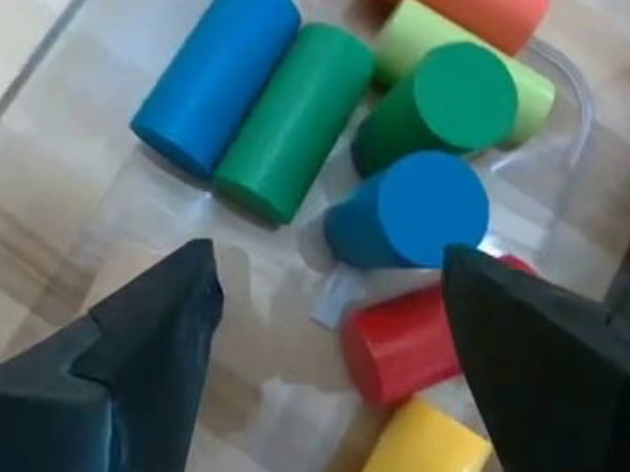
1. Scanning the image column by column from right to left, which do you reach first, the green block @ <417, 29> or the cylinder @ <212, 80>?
The green block.
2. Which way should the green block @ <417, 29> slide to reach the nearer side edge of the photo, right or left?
Right.
